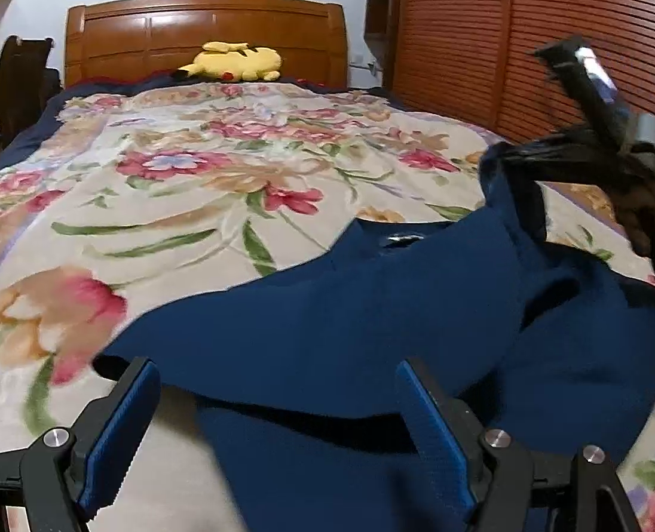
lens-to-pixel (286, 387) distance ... 0.160 m
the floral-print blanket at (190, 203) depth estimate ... 0.417 m
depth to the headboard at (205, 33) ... 1.325 m
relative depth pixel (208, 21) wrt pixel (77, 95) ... 0.268 m
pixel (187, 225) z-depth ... 0.372 m
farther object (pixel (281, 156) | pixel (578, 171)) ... pixel (281, 156)
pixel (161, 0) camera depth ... 1.187 m
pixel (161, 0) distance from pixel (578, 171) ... 1.707 m
